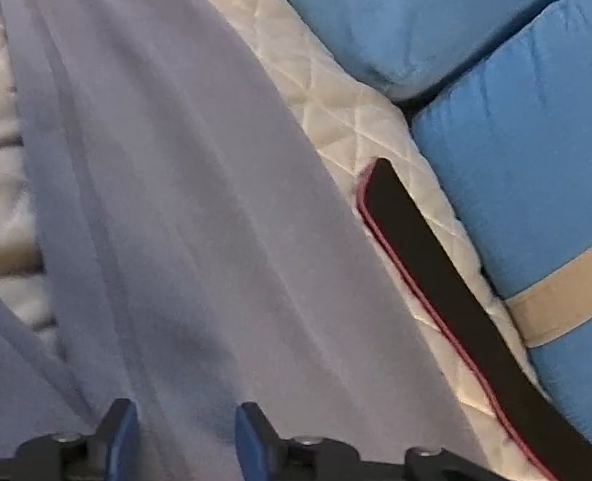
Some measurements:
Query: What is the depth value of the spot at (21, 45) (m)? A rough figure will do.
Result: 0.23m.
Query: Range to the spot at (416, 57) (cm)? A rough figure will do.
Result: 41cm.
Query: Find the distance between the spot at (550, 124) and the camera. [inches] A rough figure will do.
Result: 15in.
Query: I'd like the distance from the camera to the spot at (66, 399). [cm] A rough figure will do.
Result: 16cm.
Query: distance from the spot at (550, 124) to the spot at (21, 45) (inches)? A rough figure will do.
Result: 14in.
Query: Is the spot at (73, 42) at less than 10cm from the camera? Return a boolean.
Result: False
